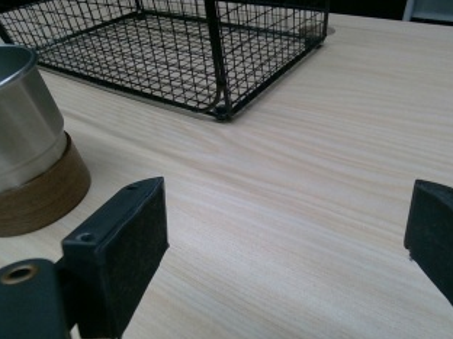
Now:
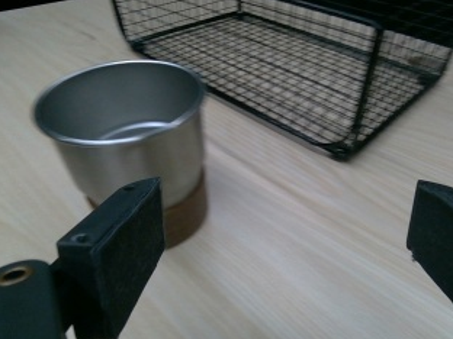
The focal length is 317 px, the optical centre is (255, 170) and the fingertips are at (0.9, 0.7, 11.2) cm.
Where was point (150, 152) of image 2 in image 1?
out of view
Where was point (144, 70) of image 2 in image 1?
out of view
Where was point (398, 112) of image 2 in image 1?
[280, 72]
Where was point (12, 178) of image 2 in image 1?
out of view
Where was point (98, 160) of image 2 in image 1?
out of view
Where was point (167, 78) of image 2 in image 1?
[6, 61]
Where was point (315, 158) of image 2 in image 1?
[200, 124]
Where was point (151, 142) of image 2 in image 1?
out of view
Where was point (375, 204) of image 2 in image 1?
[253, 152]
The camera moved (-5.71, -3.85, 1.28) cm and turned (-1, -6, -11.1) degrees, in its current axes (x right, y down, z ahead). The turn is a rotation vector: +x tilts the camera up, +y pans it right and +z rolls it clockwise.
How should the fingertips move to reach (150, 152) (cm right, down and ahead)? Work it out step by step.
Same point in image 1: out of view, so can't triangulate
Estimated depth ≈ 13.6 cm
Right of the camera = (x − centre x) × depth / focal length = (150 − 255) × 13.6 / 317 = -4.5 cm
Down from the camera = (y − centre y) × depth / focal length = (152 − 170) × 13.6 / 317 = -0.8 cm
Offset = (right, down, depth) − fingertips = (-4.5, -0.8, 13.6) − (0.9, 0.7, 11.2) = (-5.4, -1.5, 2.4) cm
Between the fingers? no
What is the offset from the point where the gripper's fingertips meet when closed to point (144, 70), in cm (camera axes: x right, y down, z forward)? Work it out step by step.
Same point in image 1: out of view, so can't triangulate
Estimated depth ≈ 18.3 cm
Right of the camera = (x − centre x) × depth / focal length = (144 − 255) × 18.3 / 317 = -6.4 cm
Down from the camera = (y − centre y) × depth / focal length = (70 − 170) × 18.3 / 317 = -5.8 cm
Offset = (right, down, depth) − fingertips = (-6.4, -5.8, 18.3) − (0.9, 0.7, 11.2) = (-7.3, -6.5, 7.1) cm
Between the fingers? no
